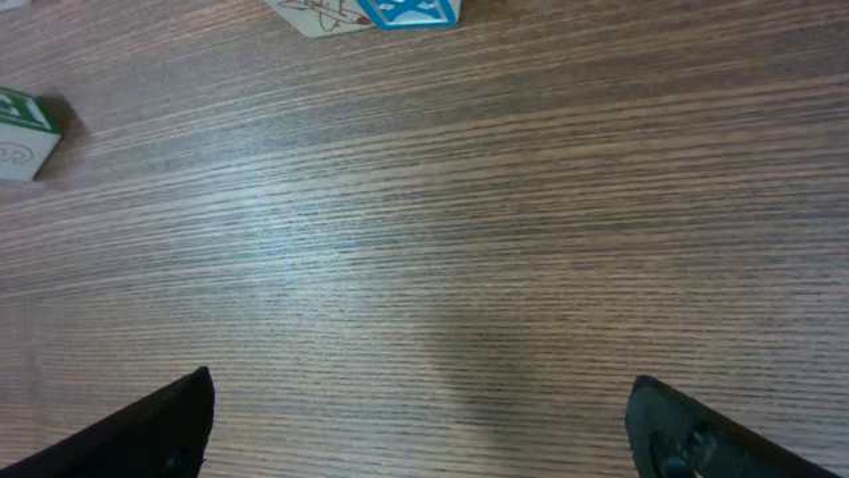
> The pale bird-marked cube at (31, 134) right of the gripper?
no
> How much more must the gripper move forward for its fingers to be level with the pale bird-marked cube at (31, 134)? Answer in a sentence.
Only counting the approach direction, the pale bird-marked cube at (31, 134) is forward of the fingertip plane by 0.119 meters.
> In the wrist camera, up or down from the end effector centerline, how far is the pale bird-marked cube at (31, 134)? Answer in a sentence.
From the hand camera's perspective, the pale bird-marked cube at (31, 134) is offset from the gripper centerline by 0.034 meters up.
